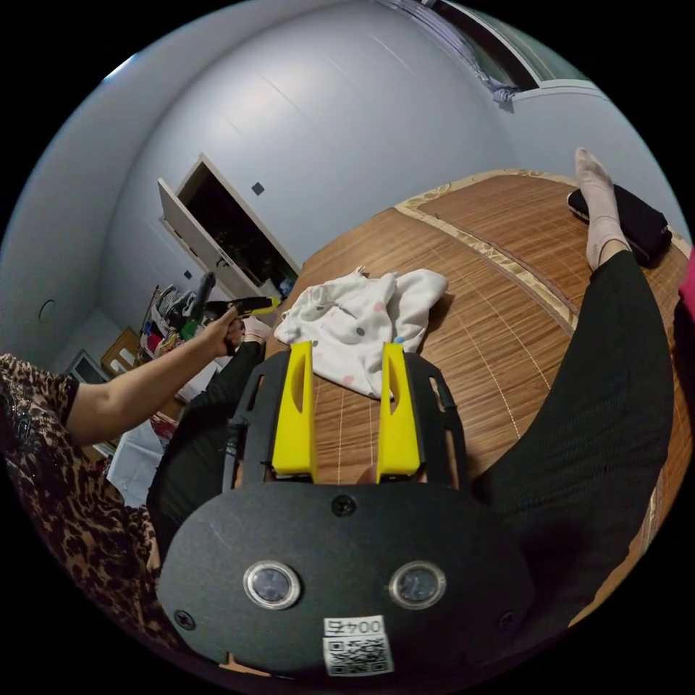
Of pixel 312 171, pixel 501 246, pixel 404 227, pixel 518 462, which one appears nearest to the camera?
pixel 518 462

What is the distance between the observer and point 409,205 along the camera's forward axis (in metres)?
1.056

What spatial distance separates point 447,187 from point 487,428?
146.7cm

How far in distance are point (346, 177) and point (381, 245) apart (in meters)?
1.344

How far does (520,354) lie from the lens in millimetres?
231

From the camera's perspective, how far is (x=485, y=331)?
288 mm

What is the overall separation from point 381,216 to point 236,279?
152.6cm

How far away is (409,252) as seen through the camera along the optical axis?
0.616 meters

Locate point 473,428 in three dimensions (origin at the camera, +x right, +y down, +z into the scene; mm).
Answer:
(155, 94, 219)

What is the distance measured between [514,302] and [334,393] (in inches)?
14.88

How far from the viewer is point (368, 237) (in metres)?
0.999

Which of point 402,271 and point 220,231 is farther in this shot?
point 220,231

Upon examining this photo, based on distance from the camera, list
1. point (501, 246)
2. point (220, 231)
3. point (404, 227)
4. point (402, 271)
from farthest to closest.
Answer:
point (220, 231), point (404, 227), point (402, 271), point (501, 246)

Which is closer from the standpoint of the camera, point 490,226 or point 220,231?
point 490,226

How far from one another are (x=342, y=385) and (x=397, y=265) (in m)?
0.429

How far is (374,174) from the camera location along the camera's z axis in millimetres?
1415

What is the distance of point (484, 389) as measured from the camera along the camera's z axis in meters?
0.239

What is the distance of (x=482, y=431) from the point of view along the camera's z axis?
0.686 feet

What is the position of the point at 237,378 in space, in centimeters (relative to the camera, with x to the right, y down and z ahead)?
(-35.1, 7.7, 57.3)

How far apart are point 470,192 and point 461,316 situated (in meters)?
0.942

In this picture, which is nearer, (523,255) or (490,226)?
(523,255)

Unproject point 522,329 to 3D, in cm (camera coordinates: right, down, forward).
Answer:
(26.6, -3.7, 24.7)

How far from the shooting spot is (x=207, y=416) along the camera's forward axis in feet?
1.424
